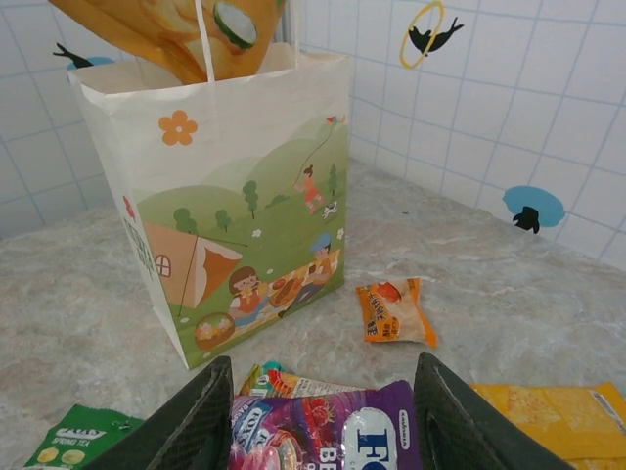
As seen in the frame, on which horizontal side of the fingertips is the bag at column 225, row 170?

Left

quick one: does the large orange packet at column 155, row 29 have to move left or right to line up with the gripper?

Right

gripper goes 90 millimeters forward, fingertips short of the large orange packet? Reply YES or NO.

YES

If someone slid the bag at column 225, row 170 over to the large orange packet, would it travel up or down in the frame?

Up

If the camera-carrying gripper advances 100 millimeters, do the fingertips stop short of the point even with the bag at column 225, row 170? Reply YES or NO.

YES

